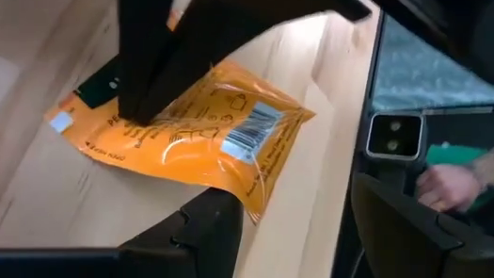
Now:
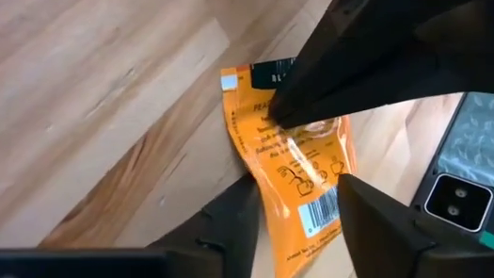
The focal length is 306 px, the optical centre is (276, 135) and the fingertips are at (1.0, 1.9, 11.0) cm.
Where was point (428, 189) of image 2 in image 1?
[366, 132]
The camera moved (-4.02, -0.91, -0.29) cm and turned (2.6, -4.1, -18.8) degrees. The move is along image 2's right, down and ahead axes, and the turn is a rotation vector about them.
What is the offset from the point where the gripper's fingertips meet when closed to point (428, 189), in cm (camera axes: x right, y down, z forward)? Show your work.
Same point in image 1: (366, 132)
Lens distortion: small
Corrected for the turn = (366, 132) rotated by (-2.6, 4.1, 18.8) degrees = (384, 179)
Parallax in x = 384 − 428 = -44 px
Pixels from centre = 384 − 276 = 108 px
Depth = (focal length × move right − pixels from centre × move ahead) / parallax = (306 × (-4.02) − 108 × (-0.29)) / (-44) = (-1230.12 − (-31.32)) / (-44) = -1198.8 / (-44) = 27.2 cm
Right of the camera = (x − centre x) × depth / focal length = (428 − 276) × 27.2 / 306 = 13.5 cm
Down from the camera = (y − centre y) × depth / focal length = (189 − 135) × 27.2 / 306 = 4.8 cm
From the fingertips = (right, down, depth) − fingertips = (13.5, 4.8, 27.2) − (1.0, 1.9, 11.0) = (12.5, 2.9, 16.2) cm
Would the fingertips close on that exact spot? no
